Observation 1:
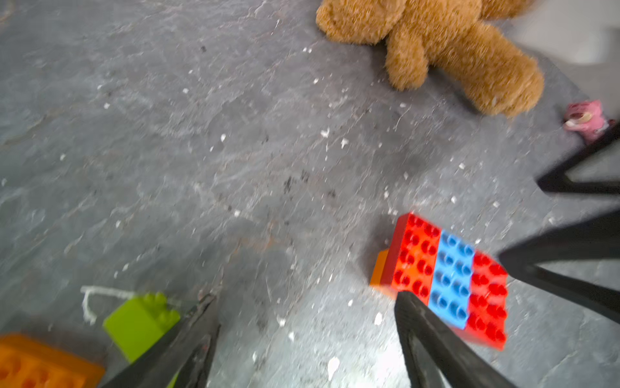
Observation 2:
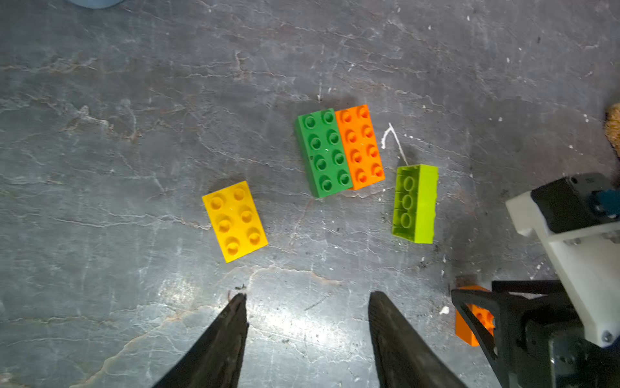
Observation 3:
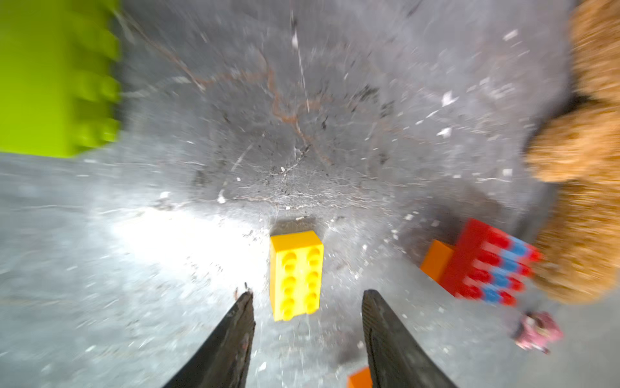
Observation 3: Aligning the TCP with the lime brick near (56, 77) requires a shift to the left.
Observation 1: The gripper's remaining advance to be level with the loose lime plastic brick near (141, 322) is 2 centimetres.
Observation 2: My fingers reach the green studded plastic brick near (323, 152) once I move 1 centimetre to the right, 3 centimetres up and 11 centimetres forward.
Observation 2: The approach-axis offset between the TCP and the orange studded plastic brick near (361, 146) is 12 centimetres.
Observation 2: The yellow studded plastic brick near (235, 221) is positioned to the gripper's left.
